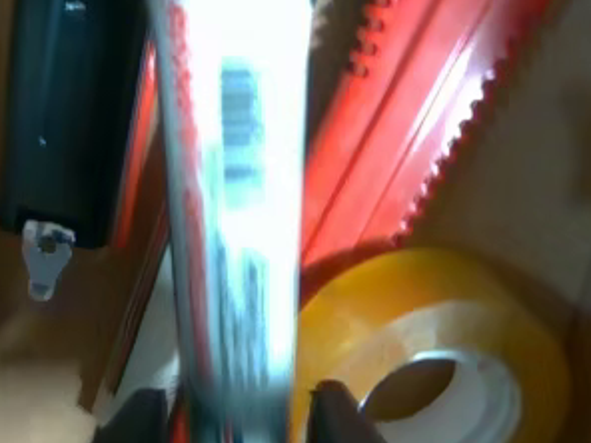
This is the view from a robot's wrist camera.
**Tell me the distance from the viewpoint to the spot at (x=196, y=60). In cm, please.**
Roughly 6cm.

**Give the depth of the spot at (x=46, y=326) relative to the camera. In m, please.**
Estimated at 0.14m.

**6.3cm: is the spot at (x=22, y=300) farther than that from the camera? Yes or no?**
Yes

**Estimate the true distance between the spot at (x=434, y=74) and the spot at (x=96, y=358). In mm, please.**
Close to 91mm.

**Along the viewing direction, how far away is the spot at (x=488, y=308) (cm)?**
13cm from the camera.

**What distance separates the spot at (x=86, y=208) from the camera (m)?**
About 0.11m from the camera.

